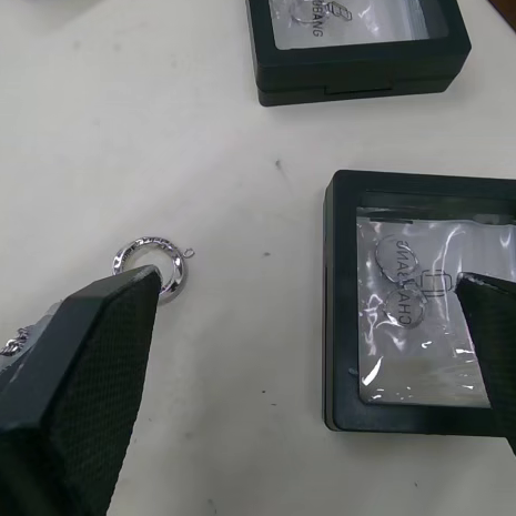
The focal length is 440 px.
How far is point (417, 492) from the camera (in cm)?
10.5
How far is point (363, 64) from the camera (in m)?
0.130
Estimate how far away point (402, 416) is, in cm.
9.9
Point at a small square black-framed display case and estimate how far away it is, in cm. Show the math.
Location: (416, 60)
Opposite edges: (252, 45), (465, 28)
Size in the image = √((465 - 252)² + (45 - 28)²) = 214 px
True size ≈ 6.6 cm
Distance = focal length · true size / size in the image = 440 · 6.6 / 214 = 13.6 cm
